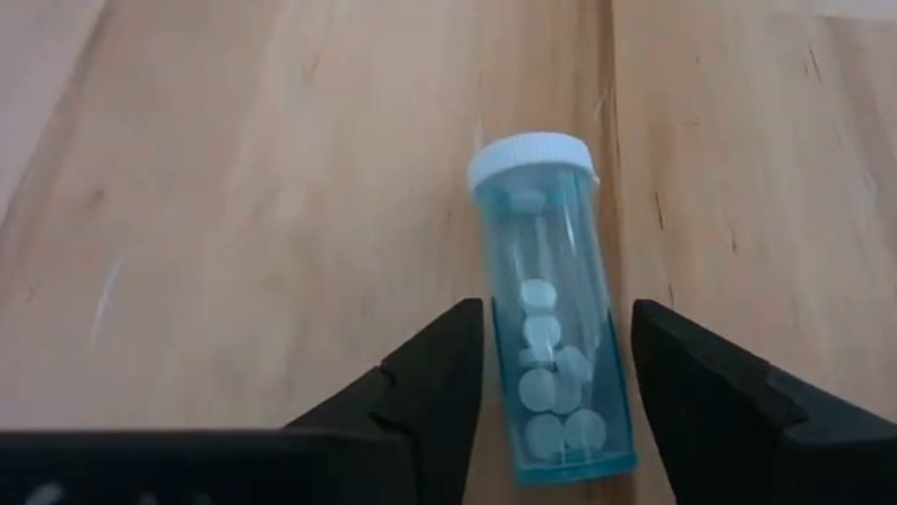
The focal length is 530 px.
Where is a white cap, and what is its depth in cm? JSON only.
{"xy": [530, 149], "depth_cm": 10.1}
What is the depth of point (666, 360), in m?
0.087
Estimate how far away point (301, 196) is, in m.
0.122
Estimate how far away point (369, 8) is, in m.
0.146
